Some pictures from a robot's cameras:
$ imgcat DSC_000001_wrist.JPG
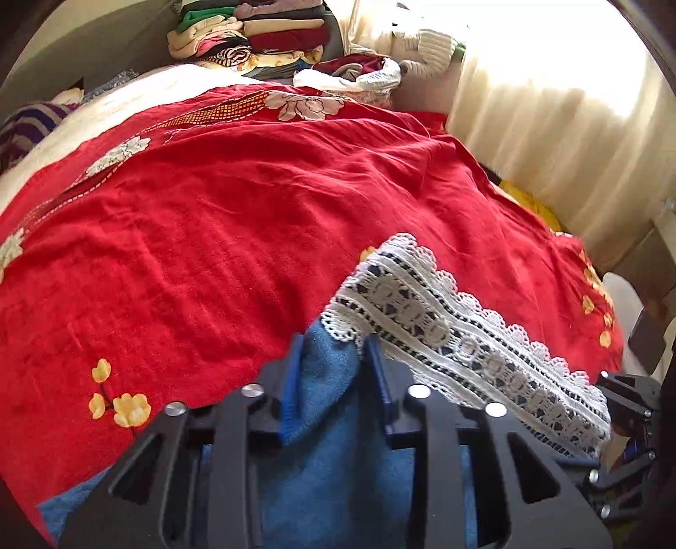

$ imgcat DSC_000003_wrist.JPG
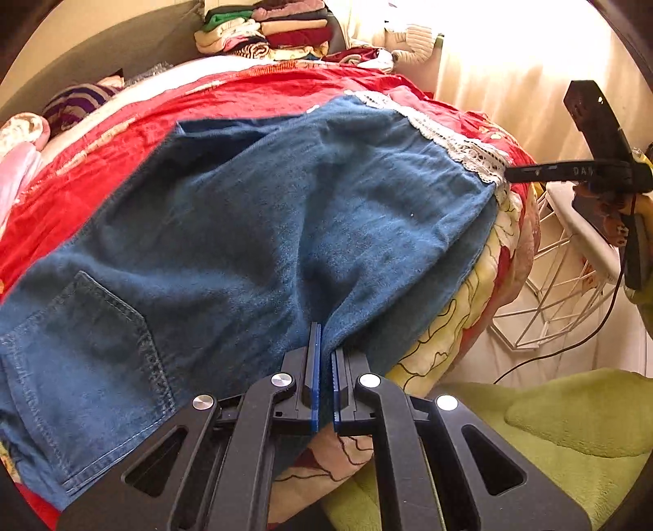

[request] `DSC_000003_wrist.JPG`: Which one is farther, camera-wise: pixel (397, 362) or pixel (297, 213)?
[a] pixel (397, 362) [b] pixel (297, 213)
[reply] [b]
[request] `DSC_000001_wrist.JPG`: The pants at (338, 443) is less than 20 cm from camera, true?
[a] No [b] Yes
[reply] [b]
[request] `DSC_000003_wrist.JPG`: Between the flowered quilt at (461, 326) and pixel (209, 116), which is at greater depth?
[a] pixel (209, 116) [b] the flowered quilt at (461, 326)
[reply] [a]
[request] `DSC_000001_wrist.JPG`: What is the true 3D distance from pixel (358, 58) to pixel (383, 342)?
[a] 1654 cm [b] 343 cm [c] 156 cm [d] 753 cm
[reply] [c]
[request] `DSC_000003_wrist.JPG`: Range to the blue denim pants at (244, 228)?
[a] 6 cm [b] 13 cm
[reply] [b]
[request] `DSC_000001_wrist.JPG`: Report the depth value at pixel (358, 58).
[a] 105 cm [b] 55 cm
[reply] [a]
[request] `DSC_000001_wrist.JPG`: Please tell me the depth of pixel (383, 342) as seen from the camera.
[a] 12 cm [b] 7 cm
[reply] [a]
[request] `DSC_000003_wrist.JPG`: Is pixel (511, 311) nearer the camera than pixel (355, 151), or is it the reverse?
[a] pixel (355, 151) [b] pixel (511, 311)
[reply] [a]
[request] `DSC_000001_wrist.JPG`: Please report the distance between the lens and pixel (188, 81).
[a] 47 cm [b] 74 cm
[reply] [a]
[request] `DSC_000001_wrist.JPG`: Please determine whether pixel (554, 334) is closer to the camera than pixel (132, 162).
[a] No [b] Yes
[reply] [b]
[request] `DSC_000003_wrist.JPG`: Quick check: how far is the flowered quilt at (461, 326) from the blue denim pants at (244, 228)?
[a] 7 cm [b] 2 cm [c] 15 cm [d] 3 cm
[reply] [c]
